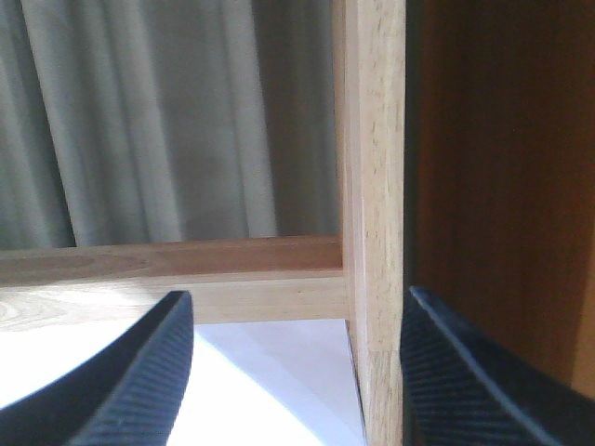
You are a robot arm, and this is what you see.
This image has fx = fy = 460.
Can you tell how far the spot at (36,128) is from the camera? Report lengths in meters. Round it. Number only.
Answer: 0.61
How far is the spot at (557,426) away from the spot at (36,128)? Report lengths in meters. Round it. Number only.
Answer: 0.68
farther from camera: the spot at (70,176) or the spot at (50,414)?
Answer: spot at (70,176)
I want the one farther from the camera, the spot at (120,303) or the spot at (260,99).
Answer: spot at (260,99)
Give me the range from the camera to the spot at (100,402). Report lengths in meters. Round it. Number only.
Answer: 0.07
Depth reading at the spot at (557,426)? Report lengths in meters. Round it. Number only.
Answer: 0.06
